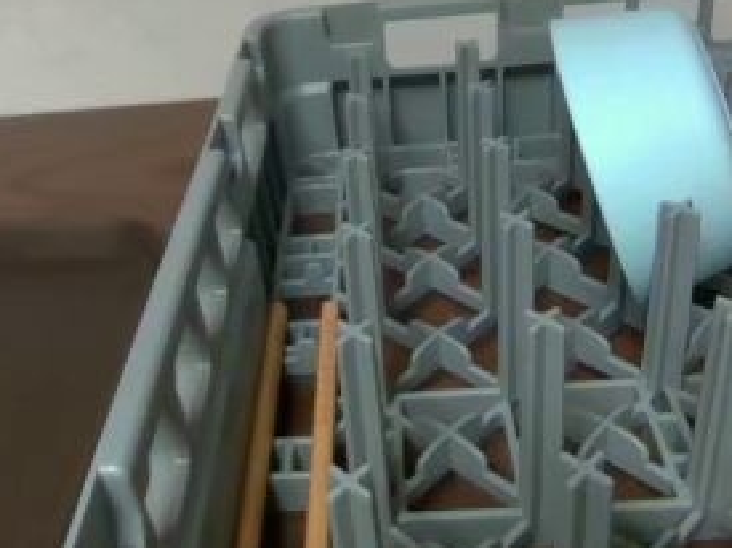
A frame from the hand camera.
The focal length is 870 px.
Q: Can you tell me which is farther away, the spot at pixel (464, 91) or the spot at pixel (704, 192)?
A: The spot at pixel (464, 91) is further away.
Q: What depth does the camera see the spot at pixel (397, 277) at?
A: Roughly 401 mm.
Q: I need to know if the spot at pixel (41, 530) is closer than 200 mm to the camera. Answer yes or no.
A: no
